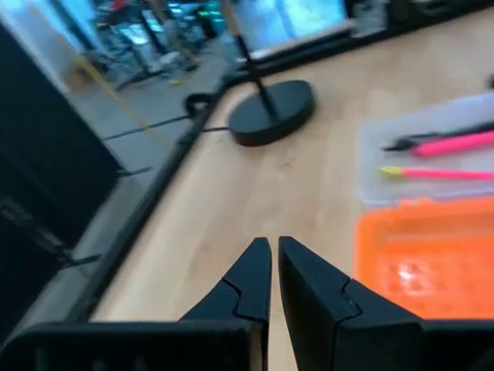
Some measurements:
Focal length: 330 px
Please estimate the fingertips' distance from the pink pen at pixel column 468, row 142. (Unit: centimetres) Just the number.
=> 32.0
